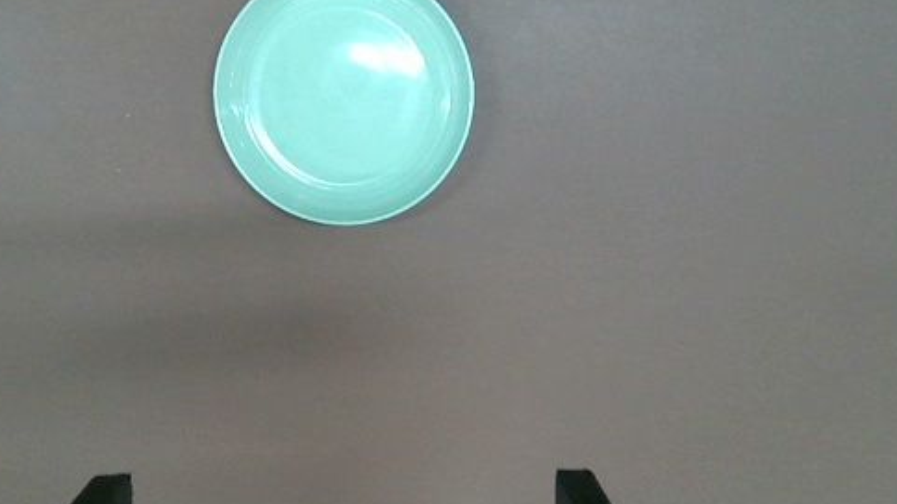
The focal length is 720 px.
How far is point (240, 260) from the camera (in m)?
0.593
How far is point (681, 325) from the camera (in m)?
0.597
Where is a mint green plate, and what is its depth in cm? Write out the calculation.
Pixel: (343, 76)
Edges: (215, 92), (473, 92)
Span in the image = 473 - 215 = 258 px
True span ≈ 19.7 cm
Distance = focal length × true span / span in the image = 720 × 19.7 / 258 = 55.0 cm
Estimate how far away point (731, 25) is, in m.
0.557
